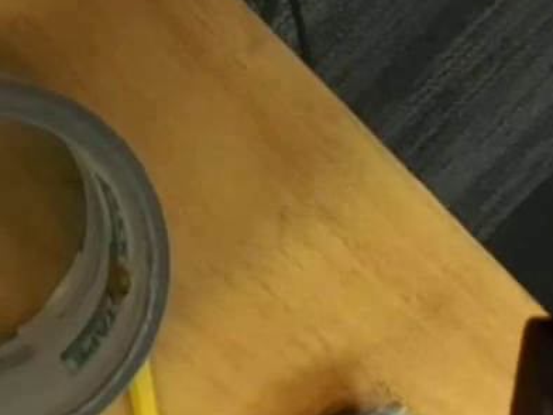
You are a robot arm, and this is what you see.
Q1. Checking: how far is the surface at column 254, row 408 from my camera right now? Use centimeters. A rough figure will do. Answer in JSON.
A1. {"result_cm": 31}

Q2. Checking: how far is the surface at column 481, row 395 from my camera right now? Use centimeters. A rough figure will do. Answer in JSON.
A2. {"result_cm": 34}

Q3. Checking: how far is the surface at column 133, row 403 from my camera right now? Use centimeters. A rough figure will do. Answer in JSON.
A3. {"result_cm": 29}

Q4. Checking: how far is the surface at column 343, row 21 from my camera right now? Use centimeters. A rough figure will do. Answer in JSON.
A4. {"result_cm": 131}

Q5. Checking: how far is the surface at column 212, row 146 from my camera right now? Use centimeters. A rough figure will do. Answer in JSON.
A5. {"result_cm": 28}

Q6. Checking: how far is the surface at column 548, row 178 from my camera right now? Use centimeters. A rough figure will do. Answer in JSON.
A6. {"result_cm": 151}

